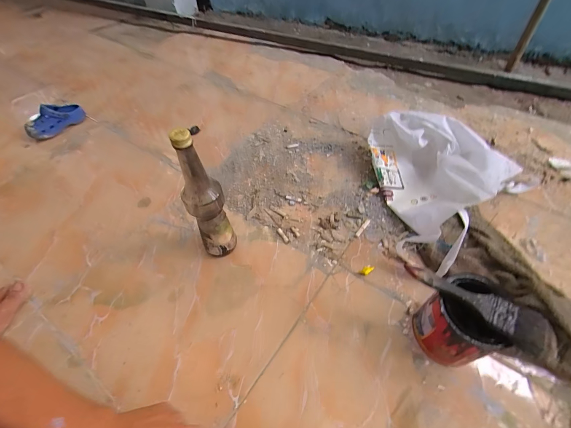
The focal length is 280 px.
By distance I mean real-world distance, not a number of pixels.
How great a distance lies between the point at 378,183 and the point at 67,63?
1.656 m

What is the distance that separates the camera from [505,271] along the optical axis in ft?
1.672

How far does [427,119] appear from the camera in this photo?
667 millimetres

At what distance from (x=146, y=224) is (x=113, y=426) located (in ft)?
1.425

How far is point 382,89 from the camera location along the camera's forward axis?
3.185 feet

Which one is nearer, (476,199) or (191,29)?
(476,199)

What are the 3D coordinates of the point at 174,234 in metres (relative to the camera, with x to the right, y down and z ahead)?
(-0.249, 0.046, 0.636)

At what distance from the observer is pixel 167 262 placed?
58.5 centimetres

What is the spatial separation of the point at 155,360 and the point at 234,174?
44.9 cm

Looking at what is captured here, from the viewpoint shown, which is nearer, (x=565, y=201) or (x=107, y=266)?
(x=107, y=266)

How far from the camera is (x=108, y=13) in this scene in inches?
63.90

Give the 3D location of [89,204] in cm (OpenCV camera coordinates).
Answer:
(-47.8, -2.3, 69.0)

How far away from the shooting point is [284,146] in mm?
810

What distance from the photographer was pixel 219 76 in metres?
1.130

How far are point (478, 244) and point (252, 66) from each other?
110.0 centimetres

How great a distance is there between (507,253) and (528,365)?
200 mm

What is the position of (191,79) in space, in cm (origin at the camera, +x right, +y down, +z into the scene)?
(-36.8, -52.8, 110.8)

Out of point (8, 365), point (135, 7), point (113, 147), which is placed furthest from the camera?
point (135, 7)

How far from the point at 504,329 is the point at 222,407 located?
40.9 cm

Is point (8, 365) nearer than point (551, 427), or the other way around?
point (8, 365)

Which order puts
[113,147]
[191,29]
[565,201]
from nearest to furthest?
[565,201], [113,147], [191,29]

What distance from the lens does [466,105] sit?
0.908 meters

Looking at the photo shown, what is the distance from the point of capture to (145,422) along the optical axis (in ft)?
1.002
